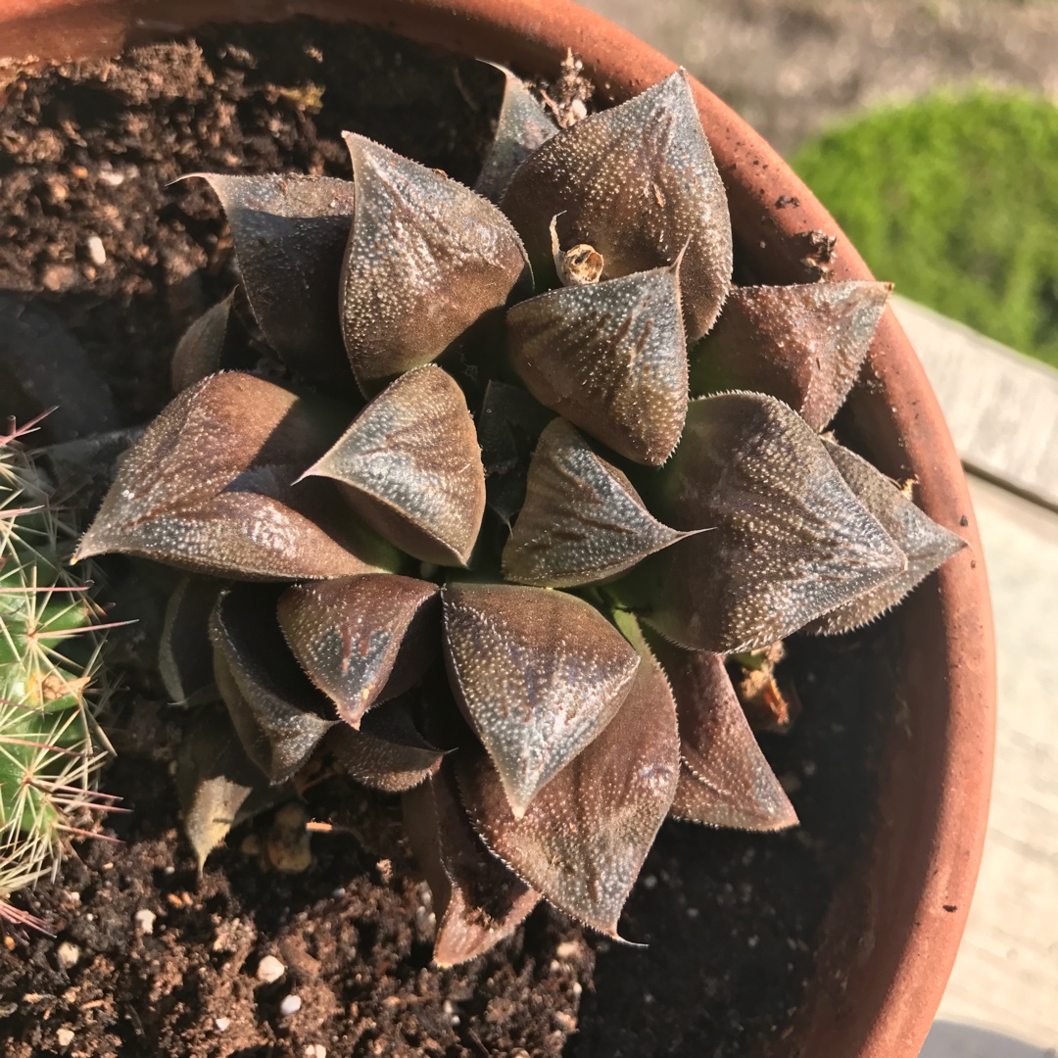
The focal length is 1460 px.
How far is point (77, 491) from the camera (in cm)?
18.0
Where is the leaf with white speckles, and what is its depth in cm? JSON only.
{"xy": [591, 805], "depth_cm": 15.8}
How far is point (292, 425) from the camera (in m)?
0.156
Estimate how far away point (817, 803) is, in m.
0.203
